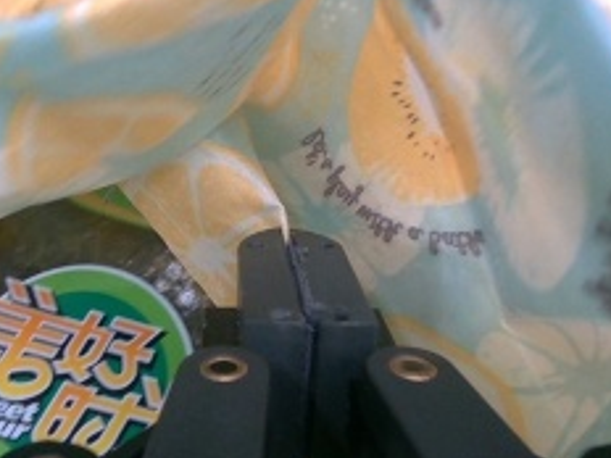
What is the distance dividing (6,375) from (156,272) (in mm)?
40

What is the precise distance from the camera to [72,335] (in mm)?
123

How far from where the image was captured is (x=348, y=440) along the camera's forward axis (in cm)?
8.0

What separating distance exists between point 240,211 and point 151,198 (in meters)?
0.021

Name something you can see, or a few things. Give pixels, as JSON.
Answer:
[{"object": "cloth", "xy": [417, 98]}]

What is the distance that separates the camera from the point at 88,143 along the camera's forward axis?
86 millimetres

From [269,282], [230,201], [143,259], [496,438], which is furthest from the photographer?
[143,259]

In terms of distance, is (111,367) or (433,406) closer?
(433,406)

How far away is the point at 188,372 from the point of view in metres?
0.068

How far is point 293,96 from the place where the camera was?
0.127 meters

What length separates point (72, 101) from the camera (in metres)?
0.082

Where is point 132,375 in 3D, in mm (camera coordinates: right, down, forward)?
(-38, 32, 123)

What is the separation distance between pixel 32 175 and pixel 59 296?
0.051 meters

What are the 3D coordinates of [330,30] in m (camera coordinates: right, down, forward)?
(0.005, -0.042, 0.124)

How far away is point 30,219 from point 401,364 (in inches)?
3.82

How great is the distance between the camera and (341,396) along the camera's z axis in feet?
0.258

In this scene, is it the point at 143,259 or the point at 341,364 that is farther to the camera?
the point at 143,259

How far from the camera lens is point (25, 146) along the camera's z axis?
0.084m
